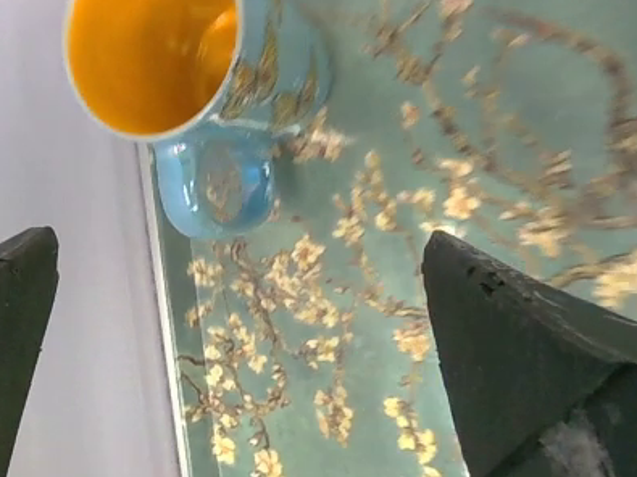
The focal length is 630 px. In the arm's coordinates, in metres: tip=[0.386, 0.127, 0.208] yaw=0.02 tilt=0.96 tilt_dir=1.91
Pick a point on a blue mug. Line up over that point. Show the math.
Blue mug: at (194, 62)
Going straight down, the gripper lands at: (389, 211)
Error right in the picture ≈ -0.102 m
Error up in the picture ≈ 0.080 m
Picture right, in the arm's axes = (cos(yaw), sin(yaw)) = (cos(0.02), sin(0.02)) = (1.000, 0.020)
Picture up, in the arm's axes = (-sin(yaw), cos(yaw)) = (-0.020, 1.000)
Move = error right × picture right + error up × picture up = -0.102 × (1.000, 0.020) + 0.080 × (-0.020, 1.000) = (-0.104, 0.078) m
Goal = tip + move = (0.386, 0.127) + (-0.104, 0.078) = (0.282, 0.205) m
Distance to move = √((-0.104)² + 0.078²) = 0.130 m
Lined up before moving (within 0.02 m)? 0.130 ≥ 0.02, so no
